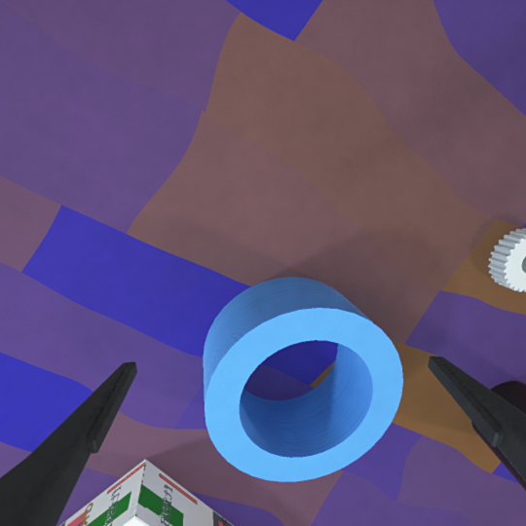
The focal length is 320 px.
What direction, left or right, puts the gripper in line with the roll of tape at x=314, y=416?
The roll of tape at x=314, y=416 lies to the gripper's right.
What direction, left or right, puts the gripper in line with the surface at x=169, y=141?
The surface at x=169, y=141 lies to the gripper's left.
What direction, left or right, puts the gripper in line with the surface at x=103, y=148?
The surface at x=103, y=148 lies to the gripper's left.
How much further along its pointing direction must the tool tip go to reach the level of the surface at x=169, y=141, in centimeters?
The forward distance from the fingertips along the gripper's pointing direction to the surface at x=169, y=141 is 9.2 centimeters.
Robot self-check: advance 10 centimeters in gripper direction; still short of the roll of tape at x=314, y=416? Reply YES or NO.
NO
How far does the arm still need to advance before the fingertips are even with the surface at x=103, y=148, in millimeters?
Moving straight along its axis, the tool tip reaches the level of the surface at x=103, y=148 after 87 millimeters.
